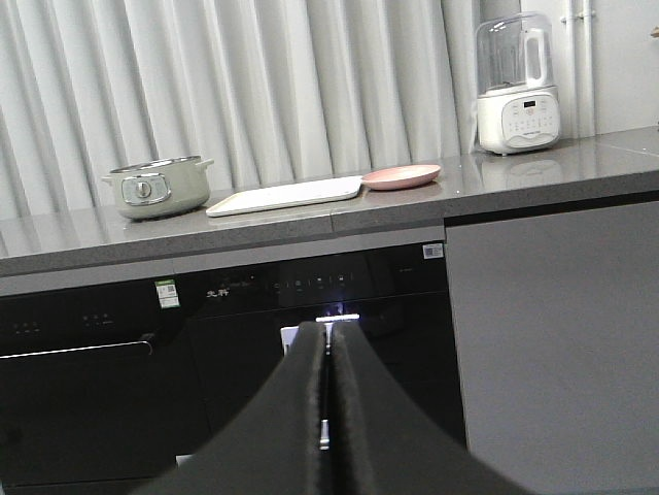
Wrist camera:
### Estimate the distance between the camera and point 473,320. In meters, please.
1.05 m

### Could you estimate how far point 80,91 is from the camera, in meters?
1.68 m

### Is point 492,158 more distant from the camera than 2.1 m?
Nope

### If I'm looking through this camera, how far away is point 474,221, in meters?
1.02 m

### If I'm looking through this camera, how far away is point 589,41, in meters?
1.46 m

### From the viewpoint of this shot, is point 70,130 under 2 m away?
Yep

### Is point 437,172 less than 0.48 m out from the lens?
Nope

### Between point 437,172 and point 589,41, how far is it, in meters?
0.70 m

